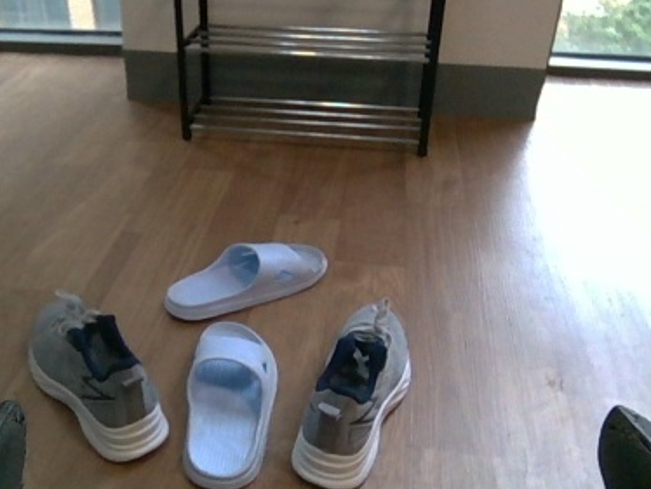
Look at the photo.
Straight-line distance, point (648, 380) to point (181, 340) (centimetres)? Digits only.
Answer: 58.6
How far off is point (369, 147) from whoever took this picture (centimetres)? Digits only.
Answer: 146.5
how far away is point (195, 49) from the camera in this shot
[centimetres] Digits only.
Answer: 153.5
Compute the norm of the vector from point (129, 242) to point (369, 147). [centimetres] Digits only.
Answer: 58.2
how far away is point (268, 334) from the camera in this shot
[centimetres] Digits only.
Answer: 91.0
I need to know if point (181, 340) is closer than 200 cm to the camera.
Answer: yes
Give the range difference of point (129, 242) relative to point (648, 380). [centimetres] Digits only.
Answer: 21.4
Quick one: depth of point (47, 274) (centimetres)? Digits only.
Answer: 100.8
